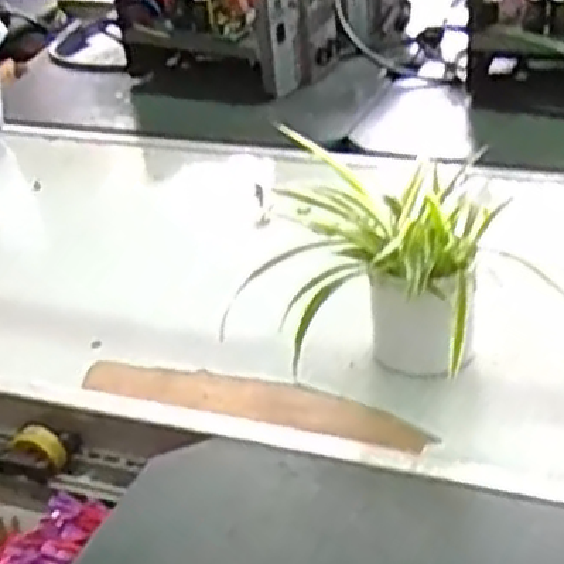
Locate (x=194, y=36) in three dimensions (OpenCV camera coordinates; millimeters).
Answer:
(-131, -370, 1509)

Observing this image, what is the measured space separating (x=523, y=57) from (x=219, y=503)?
0.863 metres

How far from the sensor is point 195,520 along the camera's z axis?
0.731 metres

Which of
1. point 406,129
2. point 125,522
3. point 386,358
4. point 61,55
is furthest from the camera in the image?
point 61,55

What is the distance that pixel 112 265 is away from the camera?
148.8cm

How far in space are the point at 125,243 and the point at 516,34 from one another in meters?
0.631

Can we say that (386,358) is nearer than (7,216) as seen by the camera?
Yes

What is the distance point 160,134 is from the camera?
1.463m

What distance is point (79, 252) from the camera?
1.470 m

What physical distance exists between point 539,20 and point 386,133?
255mm

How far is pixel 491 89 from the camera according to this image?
139.7 centimetres

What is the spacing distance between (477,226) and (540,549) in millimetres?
299

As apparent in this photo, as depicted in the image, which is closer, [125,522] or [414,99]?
[125,522]

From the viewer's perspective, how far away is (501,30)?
1.337 metres

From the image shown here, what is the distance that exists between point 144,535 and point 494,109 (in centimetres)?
84.9

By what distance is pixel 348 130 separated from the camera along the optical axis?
1.365 m

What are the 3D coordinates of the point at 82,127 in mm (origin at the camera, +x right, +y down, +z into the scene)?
(-285, -221, 1452)

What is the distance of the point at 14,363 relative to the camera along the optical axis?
954 mm

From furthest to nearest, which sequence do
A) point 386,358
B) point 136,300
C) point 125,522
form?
point 136,300 → point 386,358 → point 125,522

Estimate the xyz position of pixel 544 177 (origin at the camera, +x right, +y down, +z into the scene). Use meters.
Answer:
(0.308, -0.122, 1.158)

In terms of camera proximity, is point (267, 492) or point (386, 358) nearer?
point (267, 492)

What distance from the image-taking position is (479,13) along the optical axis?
1.334m

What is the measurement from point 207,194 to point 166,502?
0.804 metres
